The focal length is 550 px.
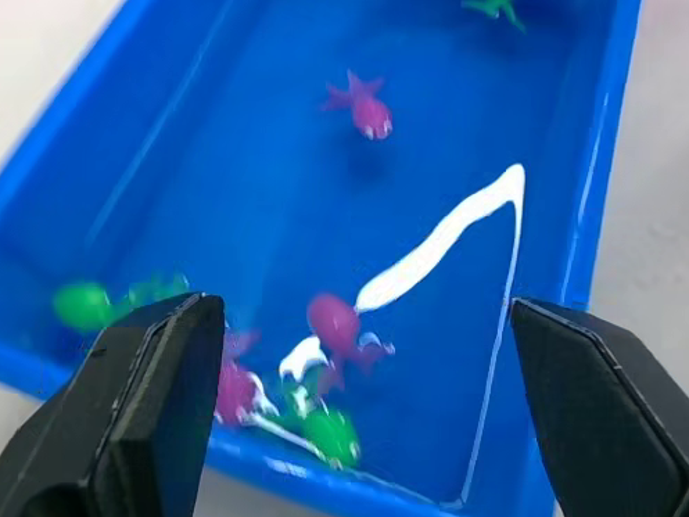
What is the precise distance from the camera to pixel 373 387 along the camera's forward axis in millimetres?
197

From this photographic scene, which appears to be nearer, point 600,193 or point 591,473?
point 591,473

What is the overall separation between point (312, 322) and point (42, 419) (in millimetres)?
151

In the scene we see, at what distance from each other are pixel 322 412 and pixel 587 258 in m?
0.100

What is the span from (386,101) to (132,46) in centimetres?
11.3

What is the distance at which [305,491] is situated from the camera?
0.134 m

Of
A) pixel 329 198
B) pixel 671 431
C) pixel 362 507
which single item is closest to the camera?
pixel 671 431

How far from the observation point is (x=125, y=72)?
8.51 inches

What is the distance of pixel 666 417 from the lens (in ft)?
0.199

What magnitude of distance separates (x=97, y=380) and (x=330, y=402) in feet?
0.446

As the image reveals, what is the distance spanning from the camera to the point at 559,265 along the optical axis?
17.2cm

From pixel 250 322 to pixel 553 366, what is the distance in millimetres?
147

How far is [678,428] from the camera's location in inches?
2.35

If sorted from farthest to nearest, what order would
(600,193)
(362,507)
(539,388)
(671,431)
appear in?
(600,193)
(362,507)
(539,388)
(671,431)

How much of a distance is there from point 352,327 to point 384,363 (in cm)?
1.8

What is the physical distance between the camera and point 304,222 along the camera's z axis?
0.767ft

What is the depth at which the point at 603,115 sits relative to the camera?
193 mm

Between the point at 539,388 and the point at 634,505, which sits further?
the point at 539,388

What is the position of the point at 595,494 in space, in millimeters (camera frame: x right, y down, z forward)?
(33, 31, 69)

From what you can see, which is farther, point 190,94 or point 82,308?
point 190,94

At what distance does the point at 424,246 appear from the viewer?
0.226m

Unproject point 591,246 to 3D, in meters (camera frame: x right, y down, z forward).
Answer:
(0.077, -0.004, 0.170)

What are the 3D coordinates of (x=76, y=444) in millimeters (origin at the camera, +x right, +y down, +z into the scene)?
(-28, 20, 56)
